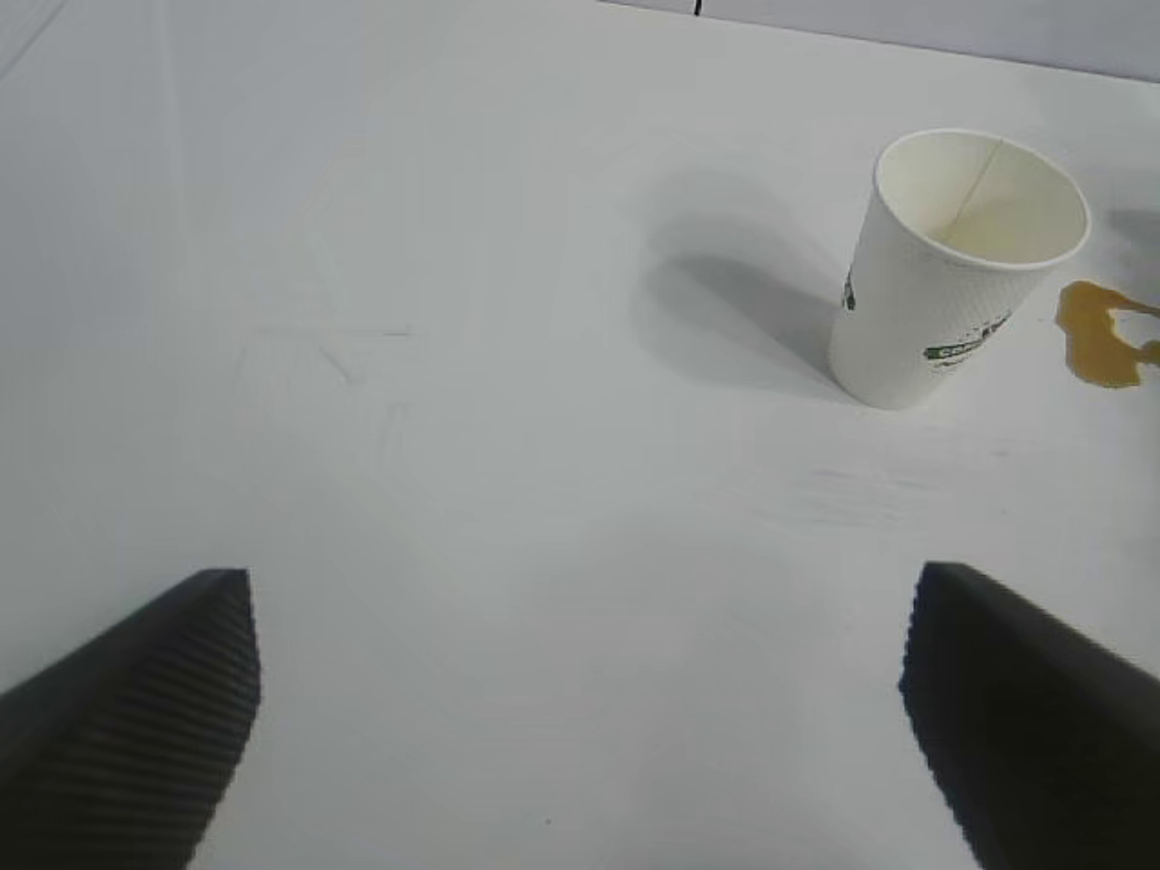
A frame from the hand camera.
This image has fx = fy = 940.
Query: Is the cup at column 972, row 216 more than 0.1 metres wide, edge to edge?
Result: No
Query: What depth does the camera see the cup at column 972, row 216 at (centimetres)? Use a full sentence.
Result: The camera sees the cup at column 972, row 216 at a depth of 45.0 centimetres.
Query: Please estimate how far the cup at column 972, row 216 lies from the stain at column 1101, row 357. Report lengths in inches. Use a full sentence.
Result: Measured point to point, the cup at column 972, row 216 and the stain at column 1101, row 357 are 5.3 inches apart.
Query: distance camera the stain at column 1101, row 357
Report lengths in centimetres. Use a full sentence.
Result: Relative to the camera, the stain at column 1101, row 357 sits at a depth of 51.9 centimetres.
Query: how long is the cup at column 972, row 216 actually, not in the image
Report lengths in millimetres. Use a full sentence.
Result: The physical length of the cup at column 972, row 216 comes to roughly 128 millimetres.
